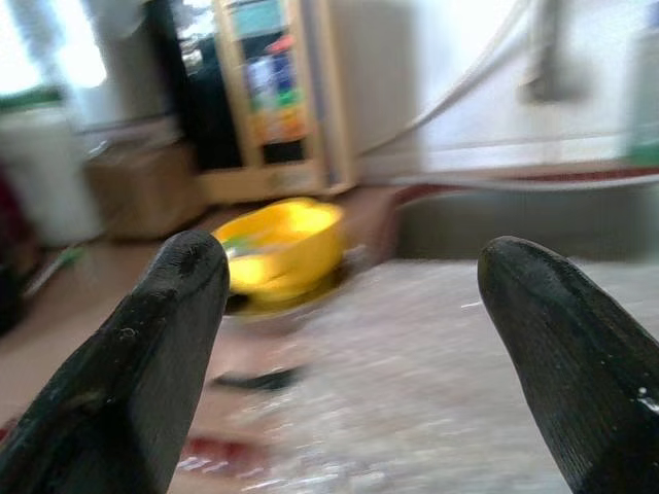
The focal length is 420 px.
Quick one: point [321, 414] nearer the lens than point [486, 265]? No
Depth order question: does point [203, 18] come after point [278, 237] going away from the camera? Yes
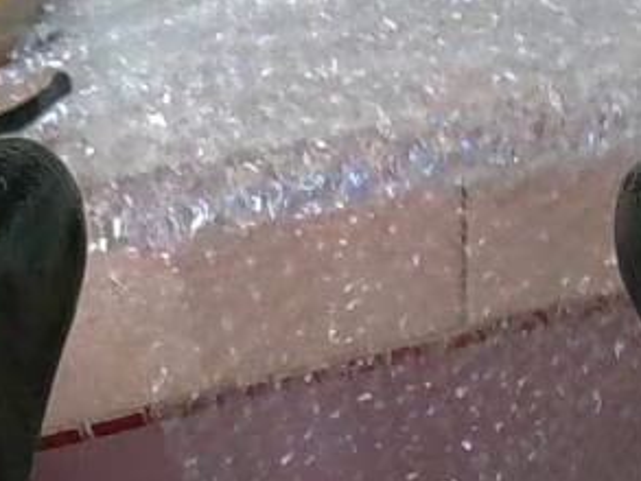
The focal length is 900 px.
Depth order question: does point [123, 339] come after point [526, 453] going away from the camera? No
